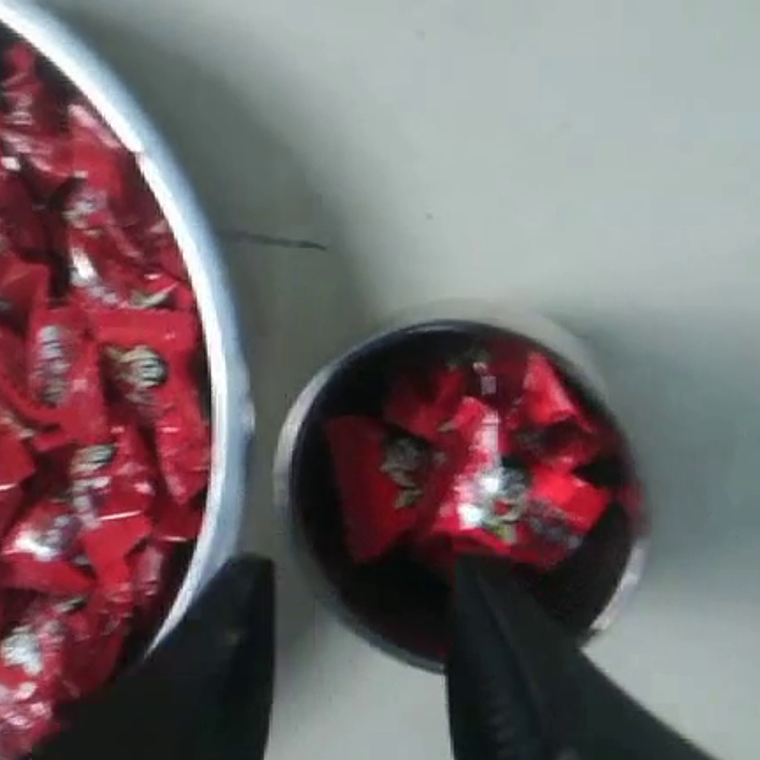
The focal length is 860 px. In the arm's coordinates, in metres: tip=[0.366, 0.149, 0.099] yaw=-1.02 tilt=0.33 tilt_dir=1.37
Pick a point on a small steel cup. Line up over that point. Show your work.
Small steel cup: at (310, 414)
Where the gripper would land: (424, 511)
Offset right in the image: about -0.019 m
Offset up in the image: about 0.020 m
Image right, in the arm's axes = (cos(yaw), sin(yaw)) = (cos(-1.02), sin(-1.02)) = (0.523, -0.852)
Image up, in the arm's axes = (-sin(yaw), cos(yaw)) = (0.852, 0.523)
Move = offset right * image right + offset up * image up = -0.019 * (0.523, -0.852) + 0.020 * (0.852, 0.523) = (0.007, 0.027) m
Target = tip + move = (0.366, 0.149) + (0.007, 0.027) = (0.373, 0.176) m
Length of the move = sqrt(0.007^2 + 0.027^2) = 0.028 m
Lined up to begin with (within 0.02 m)? 0.028 >= 0.02, so no
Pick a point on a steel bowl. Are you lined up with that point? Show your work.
Steel bowl: at (217, 377)
Where the gripper would land: (424, 511)
Offset right in the image: about -0.053 m
Offset up in the image: about 0.021 m
Image right, in the arm's axes = (cos(yaw), sin(yaw)) = (cos(-1.02), sin(-1.02)) = (0.523, -0.852)
Image up, in the arm's axes = (-sin(yaw), cos(yaw)) = (0.852, 0.523)
Move = offset right * image right + offset up * image up = -0.053 * (0.523, -0.852) + 0.021 * (0.852, 0.523) = (-0.010, 0.056) m
Target = tip + move = (0.366, 0.149) + (-0.010, 0.056) = (0.356, 0.205) m
Length of the move = sqrt((-0.010)^2 + 0.056^2) = 0.057 m
Lined up (within 0.02 m)? 0.057 >= 0.02, so no
